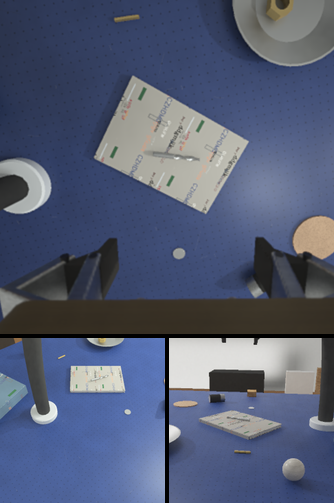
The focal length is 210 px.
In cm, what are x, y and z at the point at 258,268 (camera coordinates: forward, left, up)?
(12.8, -5.7, -6.2)

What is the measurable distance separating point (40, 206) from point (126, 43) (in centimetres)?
30.5

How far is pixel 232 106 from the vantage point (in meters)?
0.34

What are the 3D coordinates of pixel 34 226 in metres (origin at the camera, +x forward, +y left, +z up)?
(0.399, 0.229, -0.104)

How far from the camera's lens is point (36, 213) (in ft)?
1.29

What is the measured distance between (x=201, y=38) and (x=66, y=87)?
22.2 centimetres

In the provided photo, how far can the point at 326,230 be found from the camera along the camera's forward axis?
370 mm

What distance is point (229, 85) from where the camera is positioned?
1.097 feet

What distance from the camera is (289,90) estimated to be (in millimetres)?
330

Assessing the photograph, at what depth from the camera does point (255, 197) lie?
36.9 cm

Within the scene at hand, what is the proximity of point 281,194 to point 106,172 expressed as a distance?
308 mm

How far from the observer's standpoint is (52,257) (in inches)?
16.13

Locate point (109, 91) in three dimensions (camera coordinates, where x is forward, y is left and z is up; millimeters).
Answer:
(347, 89, 118)

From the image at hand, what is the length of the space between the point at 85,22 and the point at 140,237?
0.35 m

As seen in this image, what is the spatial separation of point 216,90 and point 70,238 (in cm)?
36.0

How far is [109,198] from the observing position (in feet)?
1.25

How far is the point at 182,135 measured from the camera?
34.4cm
